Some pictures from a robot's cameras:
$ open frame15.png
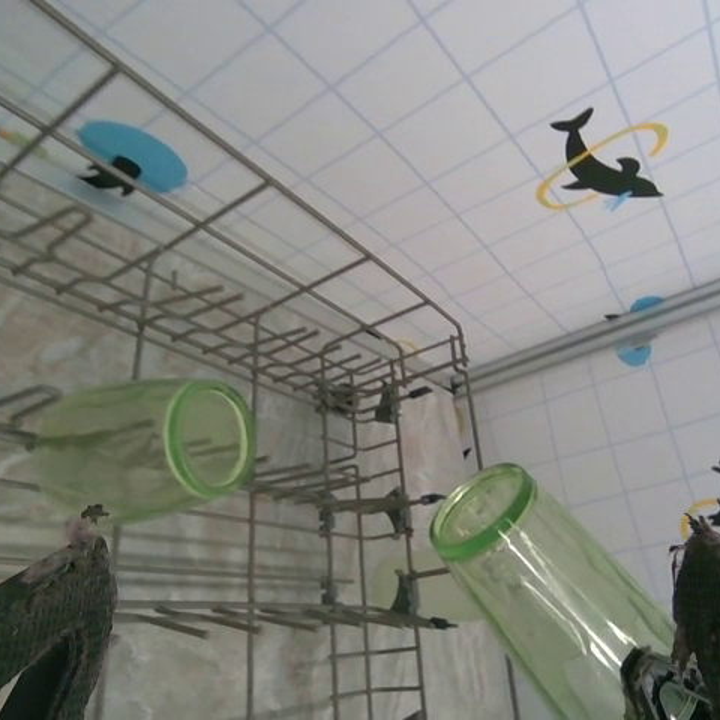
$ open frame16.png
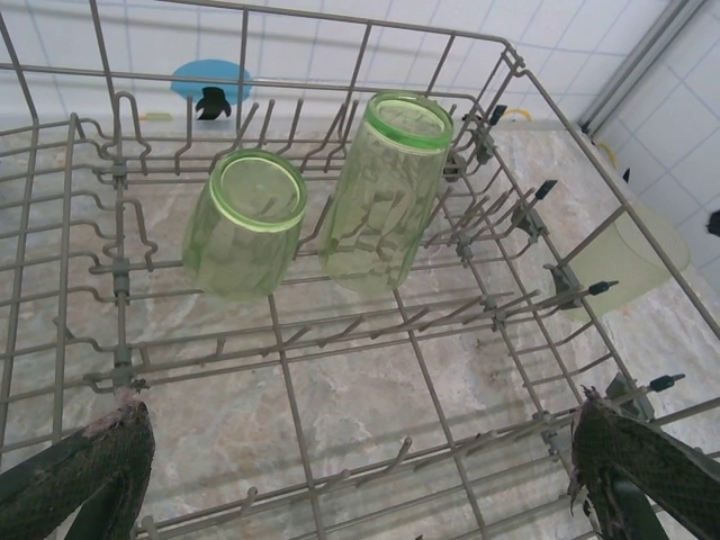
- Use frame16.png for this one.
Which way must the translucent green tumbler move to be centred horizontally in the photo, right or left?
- right
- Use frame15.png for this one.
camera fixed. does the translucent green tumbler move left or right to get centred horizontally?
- left
